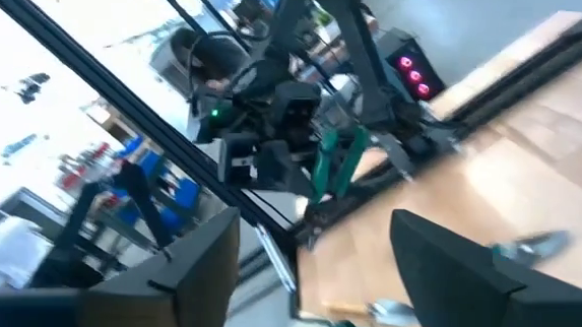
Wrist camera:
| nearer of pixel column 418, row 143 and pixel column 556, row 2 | Pixel column 418, row 143 |
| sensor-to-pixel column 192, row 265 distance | 6.6 centimetres |
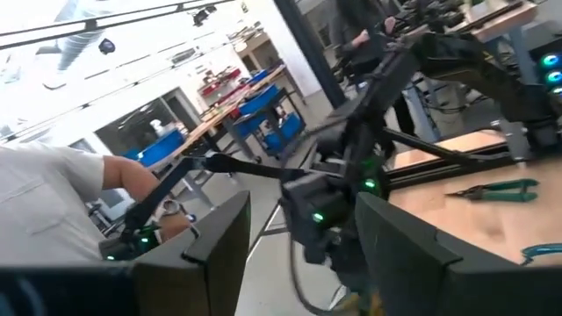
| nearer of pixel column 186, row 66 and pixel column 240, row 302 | Pixel column 240, row 302 |
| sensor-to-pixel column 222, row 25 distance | 549.7 centimetres |
